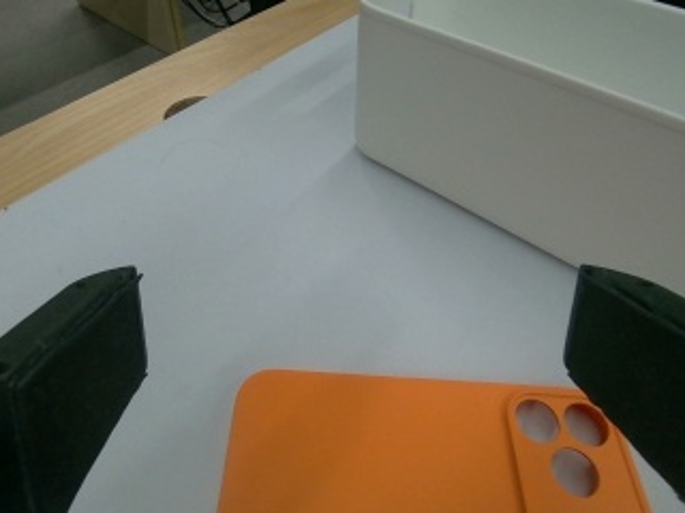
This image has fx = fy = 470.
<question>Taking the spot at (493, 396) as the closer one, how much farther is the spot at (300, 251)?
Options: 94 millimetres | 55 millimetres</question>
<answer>55 millimetres</answer>
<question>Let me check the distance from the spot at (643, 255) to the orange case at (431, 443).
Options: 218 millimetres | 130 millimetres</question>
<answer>130 millimetres</answer>
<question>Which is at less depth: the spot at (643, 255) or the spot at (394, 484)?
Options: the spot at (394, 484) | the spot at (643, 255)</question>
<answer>the spot at (394, 484)</answer>
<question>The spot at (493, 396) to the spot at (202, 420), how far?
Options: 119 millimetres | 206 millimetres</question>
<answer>119 millimetres</answer>
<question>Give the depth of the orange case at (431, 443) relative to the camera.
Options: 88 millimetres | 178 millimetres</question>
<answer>178 millimetres</answer>
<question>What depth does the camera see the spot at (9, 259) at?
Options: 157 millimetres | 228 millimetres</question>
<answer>228 millimetres</answer>
